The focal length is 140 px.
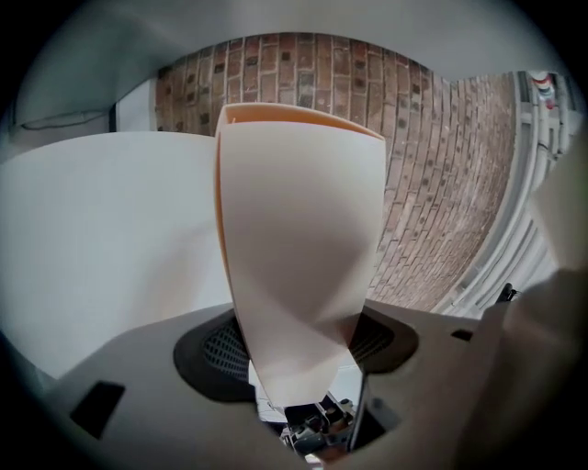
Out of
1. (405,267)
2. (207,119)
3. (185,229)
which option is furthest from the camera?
(405,267)

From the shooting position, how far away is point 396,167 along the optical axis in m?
0.439

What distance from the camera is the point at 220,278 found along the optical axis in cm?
38.0

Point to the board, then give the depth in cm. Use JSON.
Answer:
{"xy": [295, 239], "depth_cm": 6.1}

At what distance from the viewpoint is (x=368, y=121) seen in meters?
0.365

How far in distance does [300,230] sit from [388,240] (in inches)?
28.26

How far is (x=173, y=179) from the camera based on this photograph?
0.627 ft

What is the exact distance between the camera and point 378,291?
2.754 ft

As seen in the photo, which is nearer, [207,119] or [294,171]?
[294,171]

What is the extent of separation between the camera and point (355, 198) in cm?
6.1

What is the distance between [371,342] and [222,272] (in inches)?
16.73

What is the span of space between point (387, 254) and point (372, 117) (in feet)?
2.112

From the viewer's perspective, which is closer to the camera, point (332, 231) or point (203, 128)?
point (332, 231)

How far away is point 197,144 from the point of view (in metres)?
0.230

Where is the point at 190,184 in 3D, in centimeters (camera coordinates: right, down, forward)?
(-21.8, -10.4, 23.8)

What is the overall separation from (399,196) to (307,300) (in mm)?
640

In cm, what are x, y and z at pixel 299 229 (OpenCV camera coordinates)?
(0.2, -0.2, 6.0)

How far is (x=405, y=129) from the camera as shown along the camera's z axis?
361 mm
